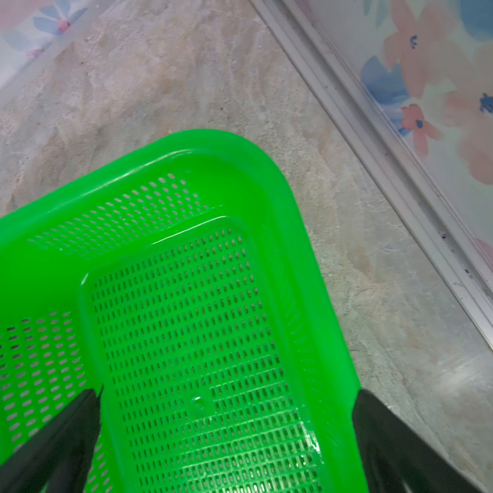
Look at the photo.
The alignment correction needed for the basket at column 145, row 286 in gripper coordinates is 4 inches left and 3 inches down.
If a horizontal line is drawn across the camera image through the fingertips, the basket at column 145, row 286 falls above it.
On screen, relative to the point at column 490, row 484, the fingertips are higher.
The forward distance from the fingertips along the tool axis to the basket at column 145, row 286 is 7 inches.
